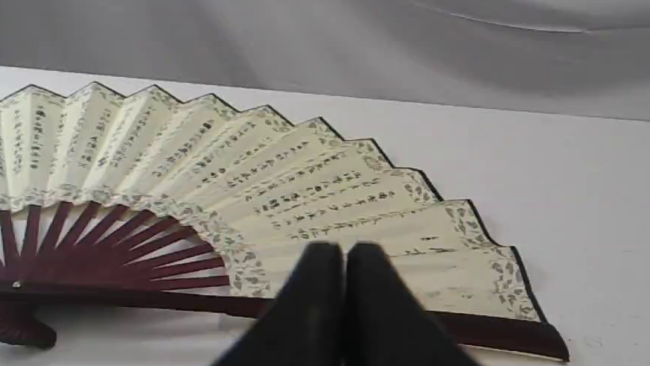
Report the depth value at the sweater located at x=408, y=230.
I don't see any sweater in this image.
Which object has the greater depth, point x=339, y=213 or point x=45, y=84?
Point x=45, y=84
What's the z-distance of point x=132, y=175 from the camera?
51.0 centimetres
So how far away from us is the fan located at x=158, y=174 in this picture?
51.2 centimetres
